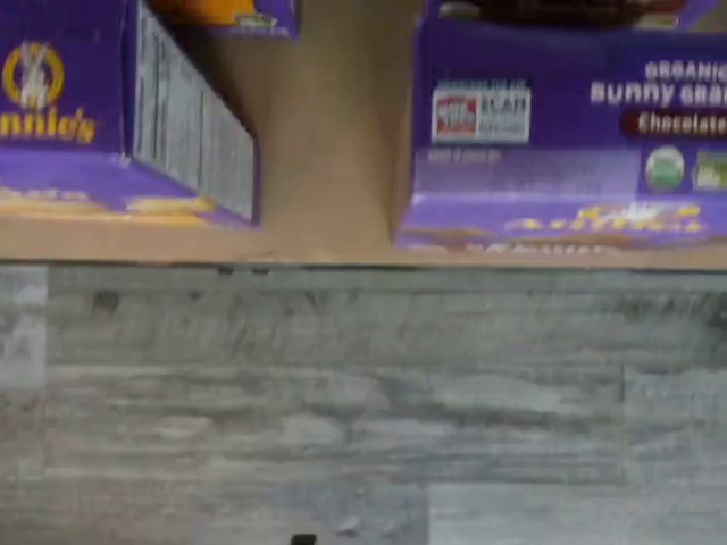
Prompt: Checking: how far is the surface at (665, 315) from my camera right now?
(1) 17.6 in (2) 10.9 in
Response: 1

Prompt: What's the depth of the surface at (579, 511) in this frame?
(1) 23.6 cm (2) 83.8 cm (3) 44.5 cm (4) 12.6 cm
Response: 3

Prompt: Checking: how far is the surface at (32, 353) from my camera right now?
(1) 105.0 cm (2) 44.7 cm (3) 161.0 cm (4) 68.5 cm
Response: 2

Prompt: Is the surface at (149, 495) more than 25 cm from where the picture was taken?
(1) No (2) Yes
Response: 2

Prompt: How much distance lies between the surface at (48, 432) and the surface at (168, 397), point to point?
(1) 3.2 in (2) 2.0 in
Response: 1

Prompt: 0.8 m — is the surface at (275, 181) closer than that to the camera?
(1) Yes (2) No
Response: 1

